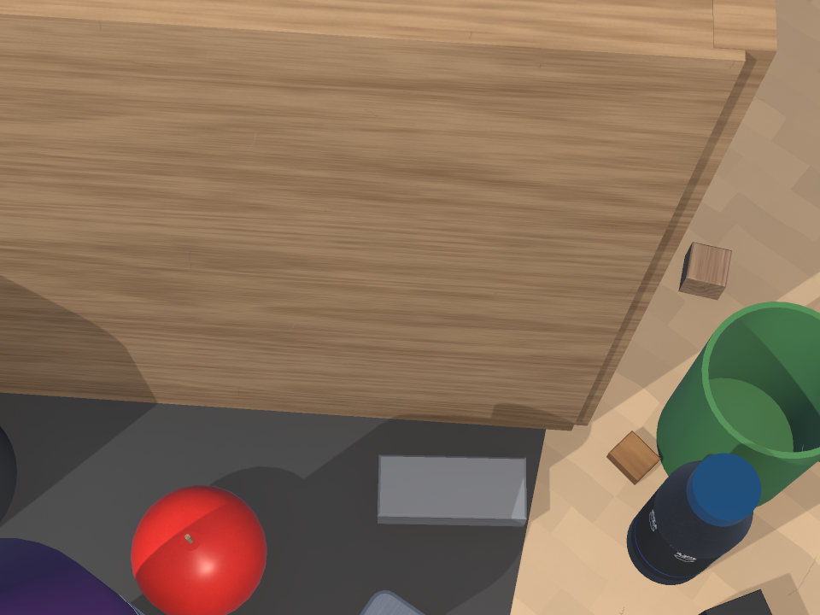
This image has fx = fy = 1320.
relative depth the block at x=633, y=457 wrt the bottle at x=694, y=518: 11.4 cm
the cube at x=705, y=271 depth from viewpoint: 73.0 cm
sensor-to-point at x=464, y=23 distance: 36.7 cm
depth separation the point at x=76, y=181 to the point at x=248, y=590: 18.5 cm
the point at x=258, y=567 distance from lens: 65.1 cm
